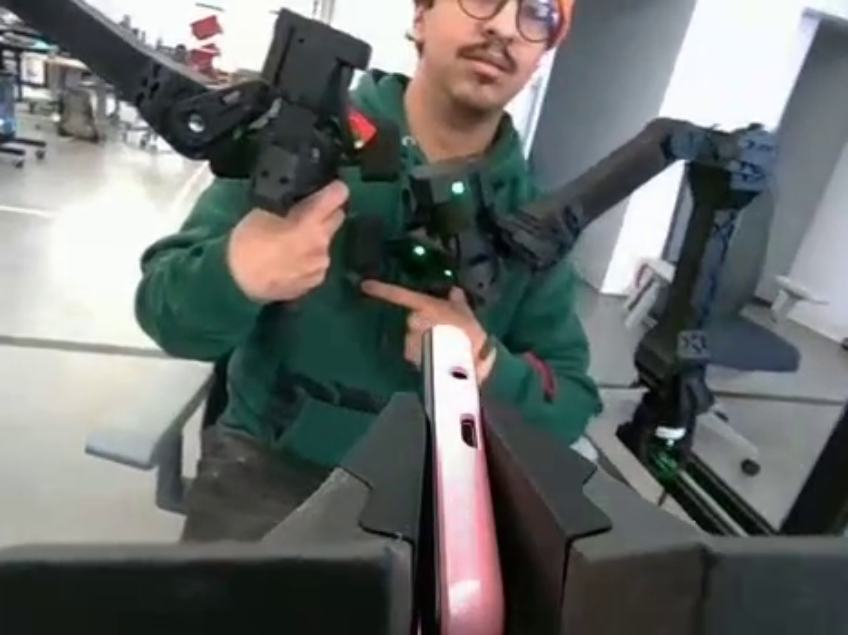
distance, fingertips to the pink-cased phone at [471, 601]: 1.7 inches
